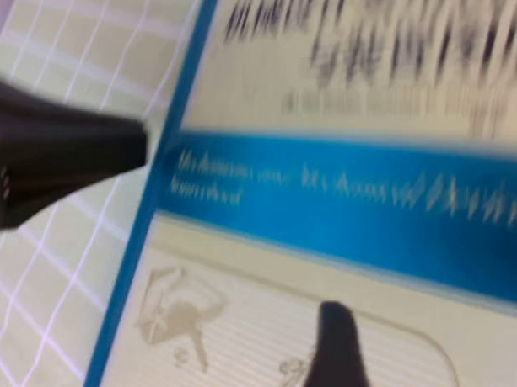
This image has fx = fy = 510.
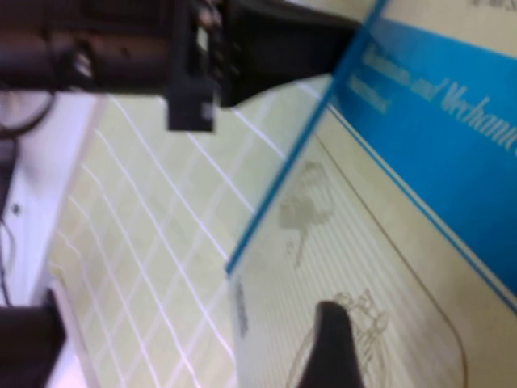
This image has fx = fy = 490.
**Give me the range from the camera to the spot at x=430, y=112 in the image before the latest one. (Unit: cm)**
Around 18.6cm

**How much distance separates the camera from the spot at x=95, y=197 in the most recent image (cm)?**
Around 50.3cm

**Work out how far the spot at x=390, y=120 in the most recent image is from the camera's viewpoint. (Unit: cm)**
Around 20.0cm

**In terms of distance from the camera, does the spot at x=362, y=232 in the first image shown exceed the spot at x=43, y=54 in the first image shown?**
No

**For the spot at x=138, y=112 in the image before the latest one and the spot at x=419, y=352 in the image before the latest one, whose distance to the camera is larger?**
The spot at x=138, y=112 in the image before the latest one

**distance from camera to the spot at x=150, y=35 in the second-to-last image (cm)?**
Around 33.1cm

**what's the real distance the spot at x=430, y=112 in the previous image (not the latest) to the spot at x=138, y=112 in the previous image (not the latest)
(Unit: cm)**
Around 19.4cm

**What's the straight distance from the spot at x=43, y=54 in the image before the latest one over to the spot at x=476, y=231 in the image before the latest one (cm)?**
Around 36.3cm

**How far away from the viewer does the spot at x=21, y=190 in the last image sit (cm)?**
Around 74.9cm

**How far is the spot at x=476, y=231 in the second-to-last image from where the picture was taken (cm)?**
Around 16.7cm

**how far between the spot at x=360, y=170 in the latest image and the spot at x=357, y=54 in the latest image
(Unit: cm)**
Around 5.8cm

